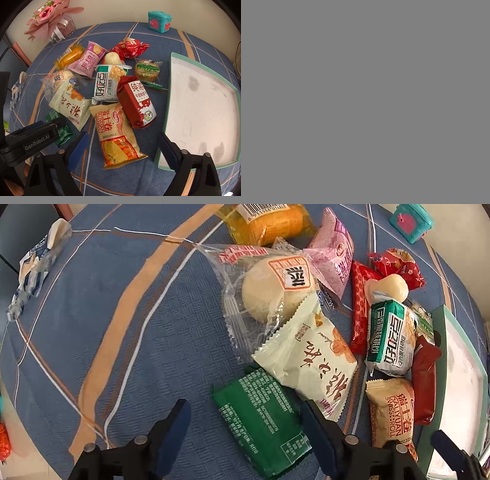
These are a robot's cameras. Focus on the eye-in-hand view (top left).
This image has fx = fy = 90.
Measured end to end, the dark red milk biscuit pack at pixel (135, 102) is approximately 7.8 centimeters.
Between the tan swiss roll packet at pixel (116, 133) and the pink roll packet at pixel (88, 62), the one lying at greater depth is the pink roll packet.
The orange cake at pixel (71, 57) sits 19.6 centimeters from the camera.
